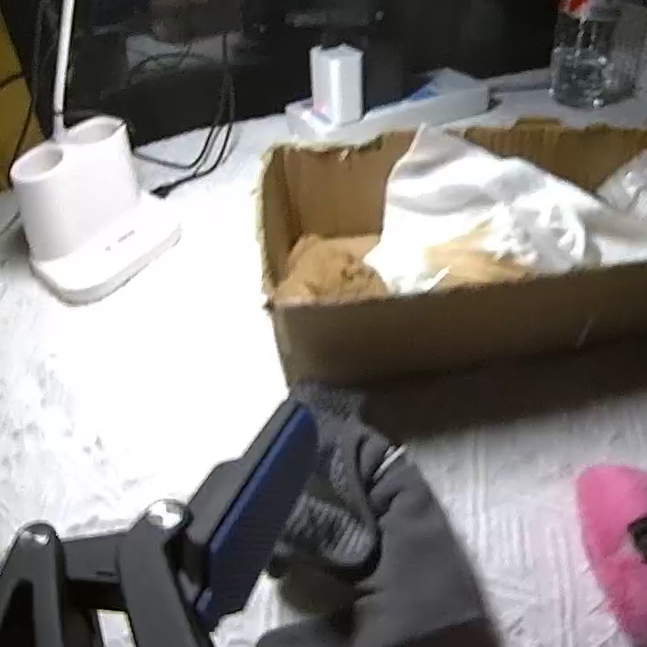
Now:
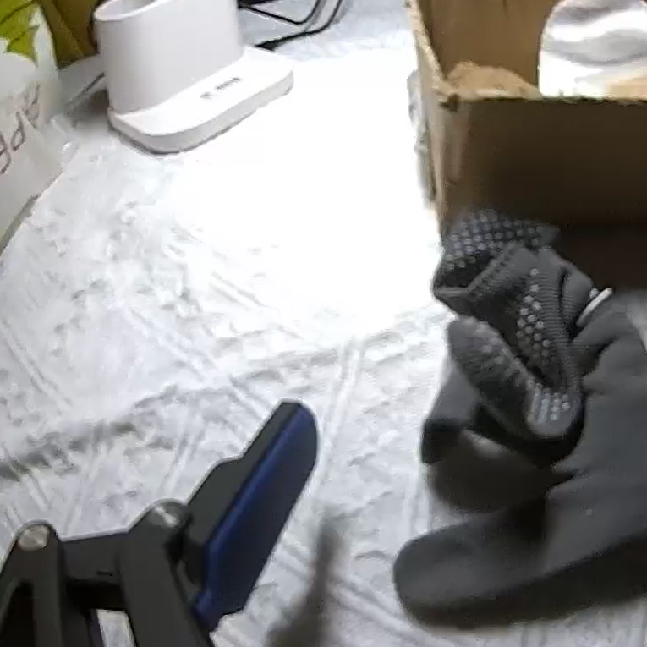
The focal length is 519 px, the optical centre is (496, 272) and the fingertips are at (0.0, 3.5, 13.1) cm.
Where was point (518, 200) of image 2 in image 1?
[344, 365]
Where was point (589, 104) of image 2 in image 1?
[383, 302]
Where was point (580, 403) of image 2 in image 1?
[375, 539]
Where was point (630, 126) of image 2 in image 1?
[427, 312]
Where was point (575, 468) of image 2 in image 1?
[373, 586]
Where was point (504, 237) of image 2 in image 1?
[323, 406]
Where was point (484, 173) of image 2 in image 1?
[311, 350]
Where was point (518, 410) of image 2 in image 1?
[315, 549]
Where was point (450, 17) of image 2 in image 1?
[302, 183]
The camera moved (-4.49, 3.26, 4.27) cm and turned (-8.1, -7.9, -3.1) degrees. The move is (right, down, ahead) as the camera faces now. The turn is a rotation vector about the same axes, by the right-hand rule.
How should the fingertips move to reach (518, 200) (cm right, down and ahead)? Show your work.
Same point in image 1: (344, 365)
Lens distortion: too large to triangulate
Depth by eye: about 18.5 cm
Right of the camera = (x - centre x) * depth / focal length = (518 - 496) * 18.5 / 519 = 0.8 cm
Down from the camera = (y - centre y) * depth / focal length = (200 - 272) * 18.5 / 519 = -2.6 cm
From the fingertips = (right, down, depth) - fingertips = (0.8, -2.6, 18.5) - (0.0, 3.5, 13.1) = (0.8, -6.1, 5.4) cm
Between the fingers? no
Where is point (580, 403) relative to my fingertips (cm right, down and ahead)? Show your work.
Same point in image 1: (375, 539)
Lens distortion: too large to triangulate
Depth by eye: about 12.9 cm
Right of the camera: about 2.2 cm
Down from the camera: about 3.4 cm
From the fingertips = (right, down, depth) - fingertips = (2.2, 3.4, 12.9) - (0.0, 3.5, 13.1) = (2.2, -0.1, -0.2) cm
Between the fingers? maybe
